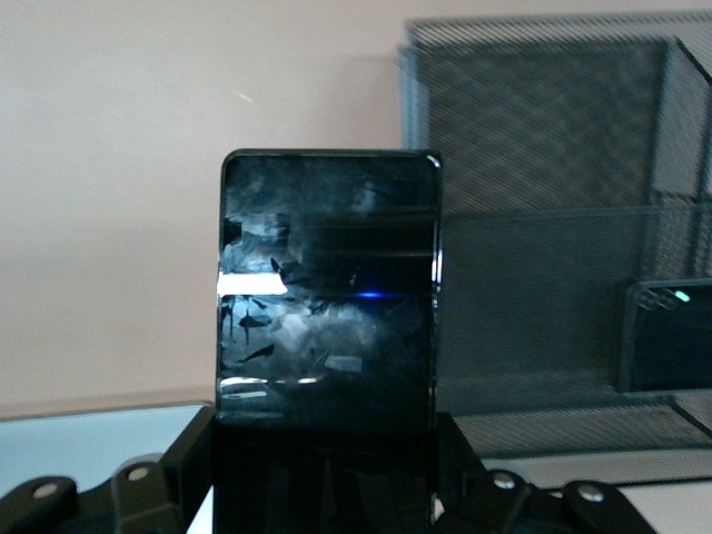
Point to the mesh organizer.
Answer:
[535,144]

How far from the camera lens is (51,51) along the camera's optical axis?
0.370 meters

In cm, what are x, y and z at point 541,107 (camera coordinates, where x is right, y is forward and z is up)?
(16.7, 39.1, 14.8)

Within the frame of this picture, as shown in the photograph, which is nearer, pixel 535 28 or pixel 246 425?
pixel 246 425

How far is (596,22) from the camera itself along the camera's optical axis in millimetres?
378

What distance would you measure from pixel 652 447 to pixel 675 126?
0.907 feet

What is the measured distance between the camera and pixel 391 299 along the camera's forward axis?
0.420ft

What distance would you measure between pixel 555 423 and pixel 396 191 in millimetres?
334

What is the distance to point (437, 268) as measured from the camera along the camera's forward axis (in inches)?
5.03

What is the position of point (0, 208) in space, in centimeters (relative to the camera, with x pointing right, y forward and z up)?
(-33.4, 39.8, 5.6)

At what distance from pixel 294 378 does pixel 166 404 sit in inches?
15.04

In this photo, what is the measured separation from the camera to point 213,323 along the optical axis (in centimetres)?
43.0

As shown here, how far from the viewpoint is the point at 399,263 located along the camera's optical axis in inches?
5.04

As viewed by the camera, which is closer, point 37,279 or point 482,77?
point 482,77

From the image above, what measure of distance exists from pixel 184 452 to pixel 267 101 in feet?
1.093

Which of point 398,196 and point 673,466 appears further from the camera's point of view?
point 673,466

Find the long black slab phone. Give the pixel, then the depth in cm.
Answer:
(328, 300), 12.9 cm

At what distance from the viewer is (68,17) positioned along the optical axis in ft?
1.195

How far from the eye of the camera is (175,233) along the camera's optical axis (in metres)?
0.409
